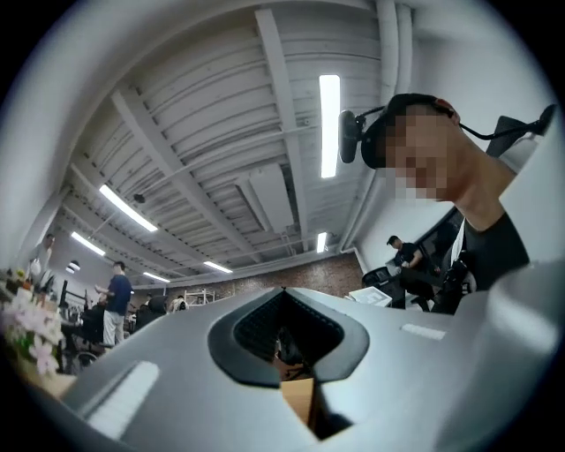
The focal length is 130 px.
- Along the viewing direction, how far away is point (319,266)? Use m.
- It's about 4.52 metres away.
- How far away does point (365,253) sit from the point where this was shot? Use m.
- Its depth is about 4.11 metres.
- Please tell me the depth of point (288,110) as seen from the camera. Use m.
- Roughly 1.25 metres from the viewpoint.
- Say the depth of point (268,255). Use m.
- Depth: 4.76 metres.
